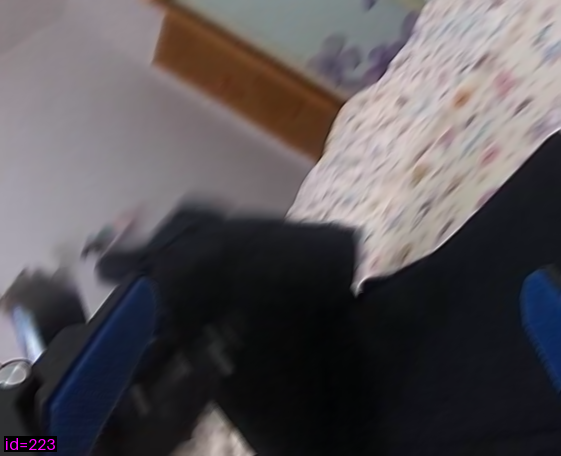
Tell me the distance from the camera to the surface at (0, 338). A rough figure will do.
About 8 ft from the camera.
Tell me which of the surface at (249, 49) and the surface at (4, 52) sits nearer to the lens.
It looks like the surface at (249, 49) is nearer.
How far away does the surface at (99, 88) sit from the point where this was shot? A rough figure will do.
Somewhere near 11 ft.
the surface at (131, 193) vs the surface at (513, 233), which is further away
The farther one is the surface at (131, 193).
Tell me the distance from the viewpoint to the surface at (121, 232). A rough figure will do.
Somewhere near 10 ft.
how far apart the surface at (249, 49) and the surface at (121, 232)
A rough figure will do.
Roughly 5 ft in a straight line.
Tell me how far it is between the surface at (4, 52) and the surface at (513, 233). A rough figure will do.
Close to 14 ft.
